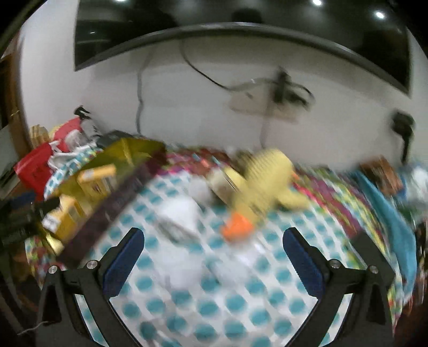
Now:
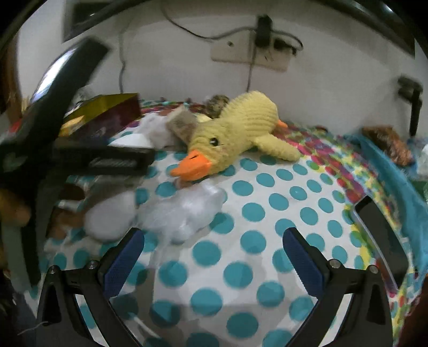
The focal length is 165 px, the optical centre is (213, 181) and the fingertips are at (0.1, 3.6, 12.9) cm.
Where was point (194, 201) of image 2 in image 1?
[249, 258]
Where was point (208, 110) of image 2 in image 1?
[233, 163]
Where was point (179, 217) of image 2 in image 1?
[240, 269]
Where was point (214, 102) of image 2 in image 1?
[238, 157]
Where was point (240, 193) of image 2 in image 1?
[271, 243]
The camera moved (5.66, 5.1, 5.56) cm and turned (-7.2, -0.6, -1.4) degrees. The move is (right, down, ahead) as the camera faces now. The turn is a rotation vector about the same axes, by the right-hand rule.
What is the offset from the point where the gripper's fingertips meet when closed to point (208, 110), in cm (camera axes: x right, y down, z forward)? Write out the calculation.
Same point in image 1: (233, 163)
Lens distortion: too large to triangulate
Depth by eye ≈ 28.0 cm
Right of the camera ≈ -0.9 cm
Down from the camera ≈ -13.0 cm
Offset = (right, down, depth) - fingertips = (-0.9, -13.0, 28.0) - (0.1, 3.6, 12.9) = (-1.0, -16.6, 15.1) cm
Would the fingertips close on that exact spot? no
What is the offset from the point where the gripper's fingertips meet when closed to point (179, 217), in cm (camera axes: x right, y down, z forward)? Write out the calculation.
Same point in image 1: (240, 269)
Lens distortion: too large to triangulate
Depth by eye ≈ 12.2 cm
Right of the camera ≈ -2.6 cm
Down from the camera ≈ 2.8 cm
Offset = (right, down, depth) - fingertips = (-2.6, 2.8, 12.2) - (0.1, 3.6, 12.9) = (-2.7, -0.8, -0.7) cm
Would the fingertips close on that exact spot? maybe
